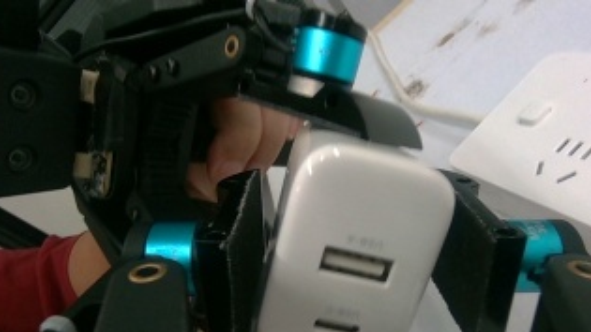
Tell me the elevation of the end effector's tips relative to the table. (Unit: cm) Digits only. 10.9
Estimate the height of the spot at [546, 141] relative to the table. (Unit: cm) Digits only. 2.9
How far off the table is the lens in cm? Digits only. 17.8
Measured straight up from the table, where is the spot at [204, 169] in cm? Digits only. 13.0
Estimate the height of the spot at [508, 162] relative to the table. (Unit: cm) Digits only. 2.9
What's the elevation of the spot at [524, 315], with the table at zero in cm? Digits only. 0.0
